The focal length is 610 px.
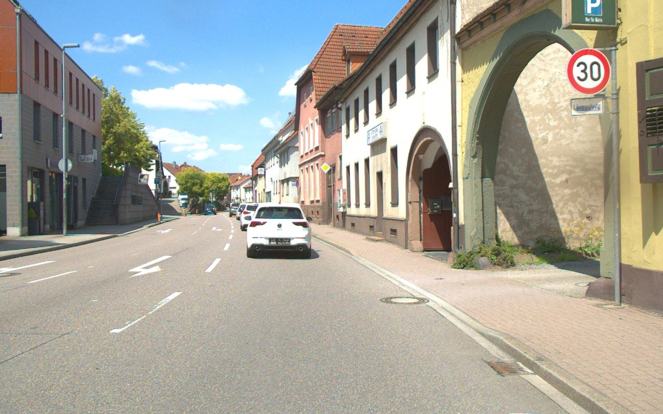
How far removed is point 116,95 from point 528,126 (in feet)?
147

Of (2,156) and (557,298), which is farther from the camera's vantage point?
(2,156)

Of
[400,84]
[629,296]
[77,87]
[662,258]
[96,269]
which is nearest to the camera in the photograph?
[662,258]

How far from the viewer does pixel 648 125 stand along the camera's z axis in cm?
722

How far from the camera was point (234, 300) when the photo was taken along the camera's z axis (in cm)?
930

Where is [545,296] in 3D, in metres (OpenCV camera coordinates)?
(3.19, 1.26, 9.09)

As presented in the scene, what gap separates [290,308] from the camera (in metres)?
8.69

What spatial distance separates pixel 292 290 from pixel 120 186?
37127 mm

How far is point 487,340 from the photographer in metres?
6.83

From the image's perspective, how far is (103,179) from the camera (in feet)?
147

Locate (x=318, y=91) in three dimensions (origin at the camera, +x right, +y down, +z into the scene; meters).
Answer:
(-0.80, -6.81, 37.70)

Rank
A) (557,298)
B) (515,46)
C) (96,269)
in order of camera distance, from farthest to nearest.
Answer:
(96,269), (515,46), (557,298)

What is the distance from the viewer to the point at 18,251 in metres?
19.5

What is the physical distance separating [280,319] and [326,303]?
1375 mm

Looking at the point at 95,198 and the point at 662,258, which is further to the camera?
the point at 95,198

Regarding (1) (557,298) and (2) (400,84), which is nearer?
(1) (557,298)

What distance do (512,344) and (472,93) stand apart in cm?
765

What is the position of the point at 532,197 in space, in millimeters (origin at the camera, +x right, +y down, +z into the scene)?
(4503, -198, 13639)

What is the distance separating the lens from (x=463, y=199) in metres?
13.4

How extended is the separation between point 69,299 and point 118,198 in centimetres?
3290

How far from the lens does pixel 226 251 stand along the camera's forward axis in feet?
60.3

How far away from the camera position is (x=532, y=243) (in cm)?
1363

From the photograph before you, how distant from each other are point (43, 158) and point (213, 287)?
75.8 ft
